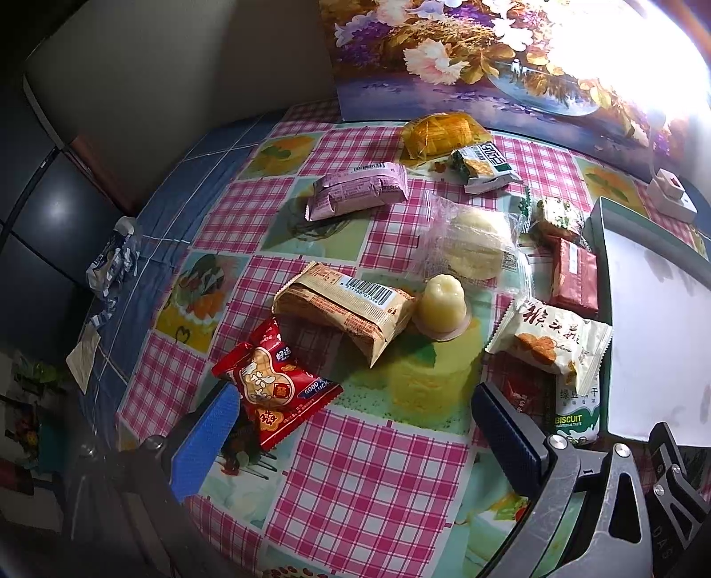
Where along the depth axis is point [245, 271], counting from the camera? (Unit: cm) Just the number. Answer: 27.7
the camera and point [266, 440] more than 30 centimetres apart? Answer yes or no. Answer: No
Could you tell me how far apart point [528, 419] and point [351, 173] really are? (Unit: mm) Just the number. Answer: 253
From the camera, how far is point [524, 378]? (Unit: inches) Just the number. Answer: 6.6
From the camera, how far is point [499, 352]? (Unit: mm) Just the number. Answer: 174
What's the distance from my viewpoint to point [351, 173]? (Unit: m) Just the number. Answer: 0.250
